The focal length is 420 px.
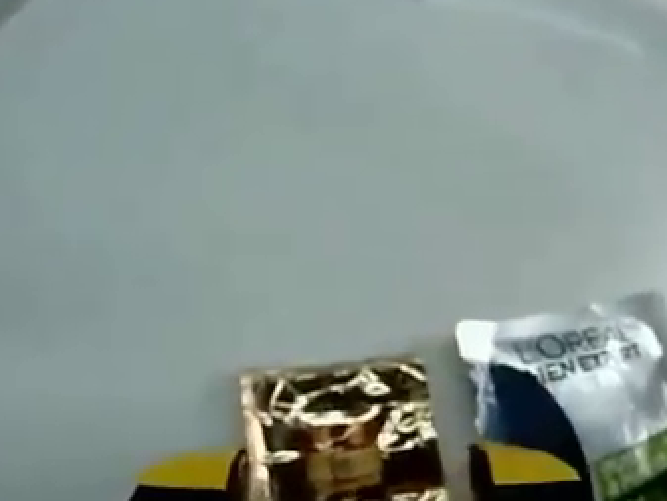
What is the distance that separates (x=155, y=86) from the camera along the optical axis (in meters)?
0.226

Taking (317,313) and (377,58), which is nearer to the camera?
(317,313)

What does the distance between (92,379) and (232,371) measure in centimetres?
5.5

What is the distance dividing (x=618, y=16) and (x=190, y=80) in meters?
0.575

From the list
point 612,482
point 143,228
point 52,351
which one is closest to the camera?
point 612,482

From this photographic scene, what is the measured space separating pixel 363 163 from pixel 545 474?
0.154 meters

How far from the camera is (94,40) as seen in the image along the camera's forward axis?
0.872 ft

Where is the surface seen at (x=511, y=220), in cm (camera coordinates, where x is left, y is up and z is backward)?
(-8.3, 1.4, -18.2)

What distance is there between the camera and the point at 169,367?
0.136 metres

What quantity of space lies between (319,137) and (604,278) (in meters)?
0.156

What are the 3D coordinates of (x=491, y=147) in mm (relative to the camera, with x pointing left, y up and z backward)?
(-85, 56, -211)

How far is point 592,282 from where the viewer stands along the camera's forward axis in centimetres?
16.6

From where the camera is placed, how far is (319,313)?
0.496 ft

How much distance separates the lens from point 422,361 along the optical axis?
14.3 cm

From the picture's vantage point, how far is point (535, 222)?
0.184m

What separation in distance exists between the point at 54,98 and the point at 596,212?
33.9cm

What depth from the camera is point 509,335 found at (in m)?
0.149

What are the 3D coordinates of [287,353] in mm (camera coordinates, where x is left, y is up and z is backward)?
(16, -36, -142)

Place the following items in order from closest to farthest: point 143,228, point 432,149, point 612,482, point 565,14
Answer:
point 612,482 < point 143,228 < point 432,149 < point 565,14

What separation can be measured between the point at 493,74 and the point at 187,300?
0.242 metres

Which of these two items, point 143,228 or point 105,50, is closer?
point 143,228

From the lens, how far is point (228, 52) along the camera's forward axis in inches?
9.82

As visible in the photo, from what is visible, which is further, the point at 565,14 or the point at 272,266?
the point at 565,14
